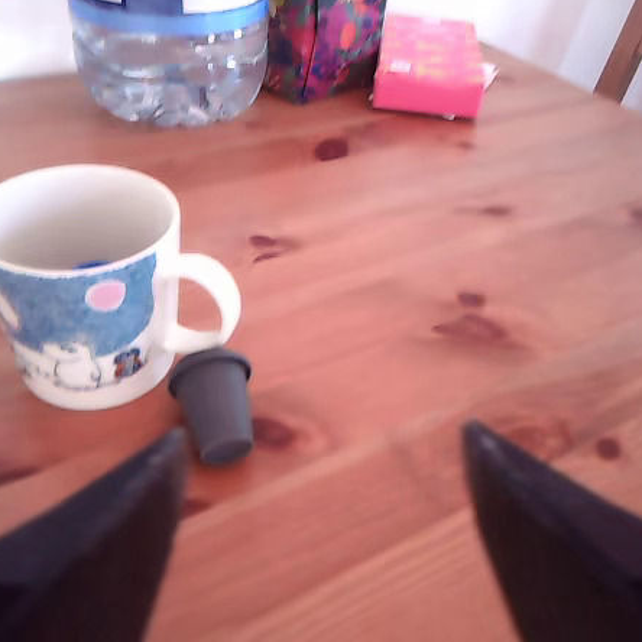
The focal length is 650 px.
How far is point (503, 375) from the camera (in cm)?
32.3
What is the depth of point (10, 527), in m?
0.242
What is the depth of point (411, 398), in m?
0.305
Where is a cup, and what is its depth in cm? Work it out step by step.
Location: (71, 243)
Edges: (47, 168), (155, 384)
Apparent span = √((155 − 47)² + (384 − 168)²) = 241 px
True span ≈ 10.7 cm
Distance from the camera = focal length × true span / apparent span = 650 × 10.7 / 241 = 28.9 cm
